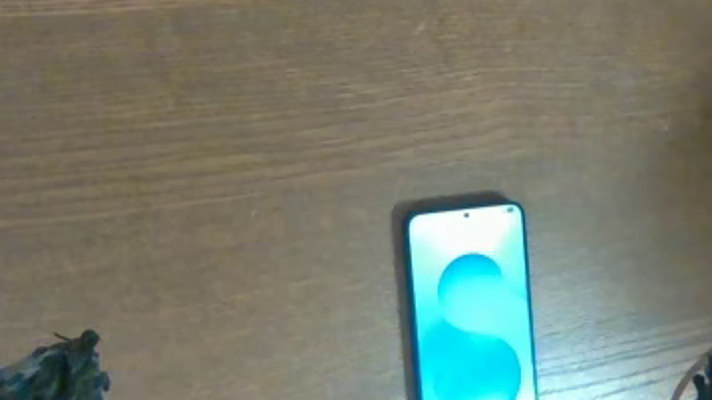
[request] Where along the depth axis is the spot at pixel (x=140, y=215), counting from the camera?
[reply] 0.345 m
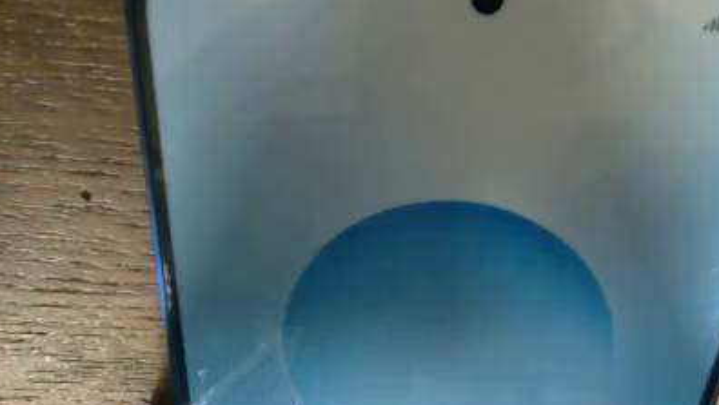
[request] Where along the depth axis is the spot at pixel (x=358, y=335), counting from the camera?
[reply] 0.077 m
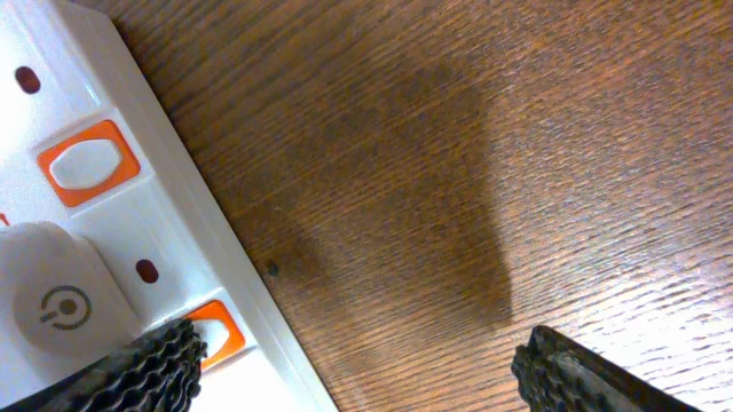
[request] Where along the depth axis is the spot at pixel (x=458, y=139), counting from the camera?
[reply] 0.099 m
